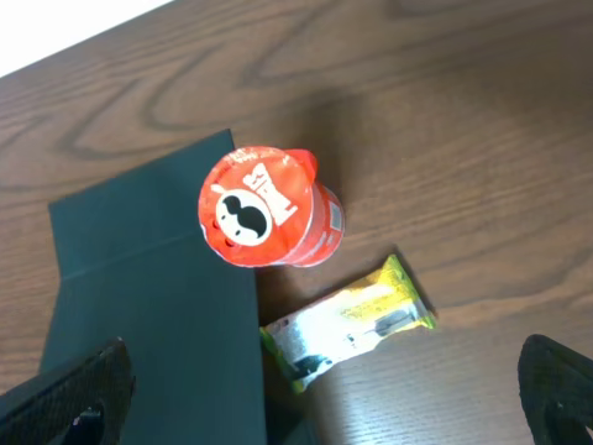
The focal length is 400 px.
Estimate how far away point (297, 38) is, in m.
0.344
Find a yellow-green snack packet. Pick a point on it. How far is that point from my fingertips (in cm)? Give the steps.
Where the fingertips would meet: at (317, 367), depth ≈ 9.5 cm
Yellow-green snack packet: at (340, 326), depth ≈ 28.4 cm
Forward = object depth − fingertip depth = 28.4 − 9.5 = 18.9 cm
Right of the fingertips ≈ 1.6 cm
Down from the fingertips ≈ 4.1 cm
Straight-line distance = √(forward² + right² + down²) = √(18.9² + 1.6² + 4.1²) = 19.4 cm
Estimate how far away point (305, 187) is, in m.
0.222
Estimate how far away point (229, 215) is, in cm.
23.5
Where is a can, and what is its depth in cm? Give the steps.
Pixel: (271, 218)
Edges: (271, 147), (271, 265)
Span in pixels = 265 − 147 = 118 px
True span ≈ 6.7 cm
Distance = focal length × true span ÷ span in pixels = 400 × 6.7 ÷ 118 = 22.7 cm
